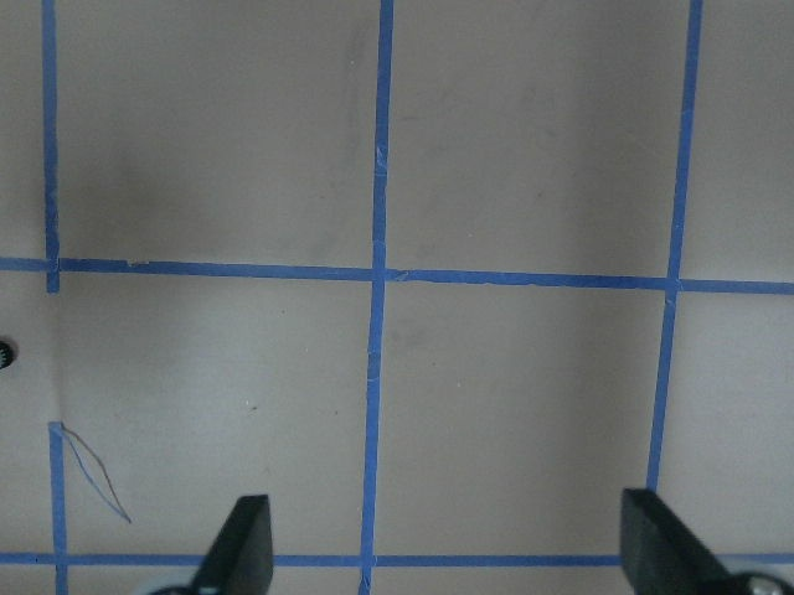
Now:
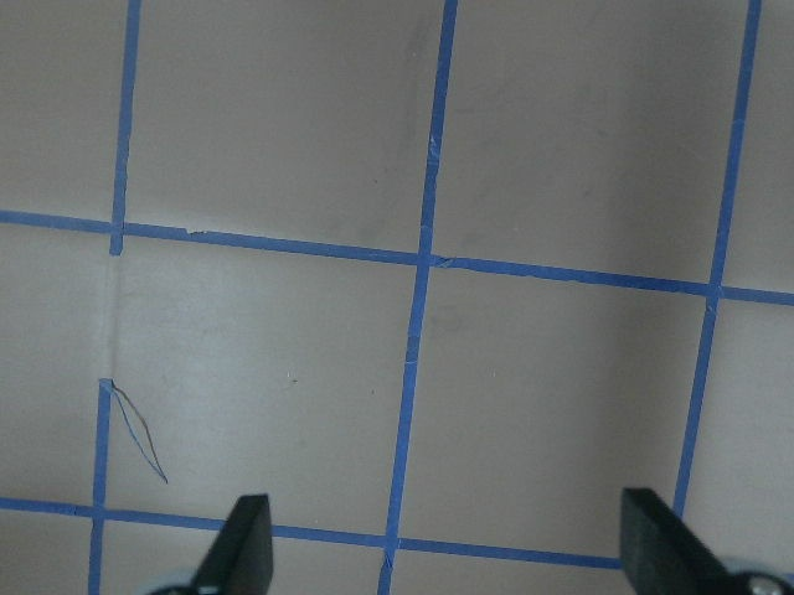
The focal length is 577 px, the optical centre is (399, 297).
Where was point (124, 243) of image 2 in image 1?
[61, 280]
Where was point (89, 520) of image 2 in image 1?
[52, 567]
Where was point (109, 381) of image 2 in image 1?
[59, 424]
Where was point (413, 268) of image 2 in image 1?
[368, 284]
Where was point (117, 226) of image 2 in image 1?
[52, 263]
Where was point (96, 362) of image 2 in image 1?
[43, 406]
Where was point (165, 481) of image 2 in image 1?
[128, 521]
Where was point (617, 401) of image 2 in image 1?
[583, 401]
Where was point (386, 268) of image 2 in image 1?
[340, 286]
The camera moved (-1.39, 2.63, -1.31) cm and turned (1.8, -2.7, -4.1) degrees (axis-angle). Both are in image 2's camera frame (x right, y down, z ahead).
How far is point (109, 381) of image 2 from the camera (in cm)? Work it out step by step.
Same point in image 1: (59, 424)
Lens distortion: small
Corrected for the turn = (59, 424) rotated by (-1.8, 2.7, 4.1) degrees = (84, 416)
Disparity in y = 416 - 381 = 35 px
Pixels from centre = 416 - 297 = 119 px
Depth = (focal length · move down - pixels from centre · move ahead) / disparity = (577 · 2.63 - 119 · (-1.31)) / 35 = (1517.51 - (-155.89)) / 35 = 1673.4 / 35 = 47.8 cm
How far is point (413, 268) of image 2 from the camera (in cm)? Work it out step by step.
Same point in image 1: (368, 284)
Lens distortion: small
Corrected for the turn = (368, 284) rotated by (-1.8, 2.7, 4.1) degrees = (396, 301)
Disparity in y = 301 - 268 = 33 px
Pixels from centre = 301 - 297 = 4 px
Depth = (focal length · move down - pixels from centre · move ahead) / disparity = (577 · 2.63 - 4 · (-1.31)) / 33 = (1517.51 - (-5.24)) / 33 = 1522.75 / 33 = 46.1 cm
